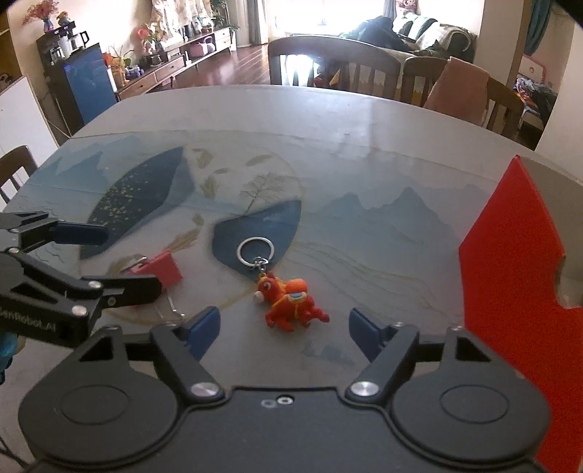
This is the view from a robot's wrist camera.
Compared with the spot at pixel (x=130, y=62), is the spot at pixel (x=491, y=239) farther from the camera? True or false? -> false
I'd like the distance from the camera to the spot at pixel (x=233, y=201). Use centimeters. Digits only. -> 25.0
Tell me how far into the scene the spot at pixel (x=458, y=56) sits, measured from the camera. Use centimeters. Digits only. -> 112.9
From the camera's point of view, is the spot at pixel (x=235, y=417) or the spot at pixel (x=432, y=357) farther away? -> spot at pixel (x=432, y=357)
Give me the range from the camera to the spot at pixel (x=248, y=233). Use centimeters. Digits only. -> 22.6
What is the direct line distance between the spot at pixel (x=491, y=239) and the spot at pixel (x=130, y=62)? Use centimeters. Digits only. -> 315.2
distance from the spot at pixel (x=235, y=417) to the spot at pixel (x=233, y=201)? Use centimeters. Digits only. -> 22.1
